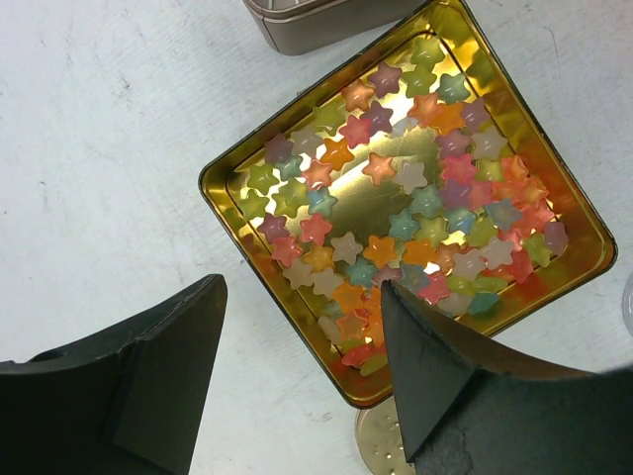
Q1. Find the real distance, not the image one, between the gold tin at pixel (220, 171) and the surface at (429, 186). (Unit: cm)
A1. They're about 13.1 centimeters apart.

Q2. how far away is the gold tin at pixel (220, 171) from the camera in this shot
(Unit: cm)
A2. Roughly 23.3 centimeters from the viewpoint.

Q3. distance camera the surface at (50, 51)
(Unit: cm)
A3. Roughly 26.8 centimeters from the viewpoint.

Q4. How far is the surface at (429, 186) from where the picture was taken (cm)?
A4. 24.8 centimeters.

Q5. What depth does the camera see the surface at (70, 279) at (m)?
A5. I'd say 0.290 meters.

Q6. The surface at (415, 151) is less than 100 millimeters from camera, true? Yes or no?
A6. No.

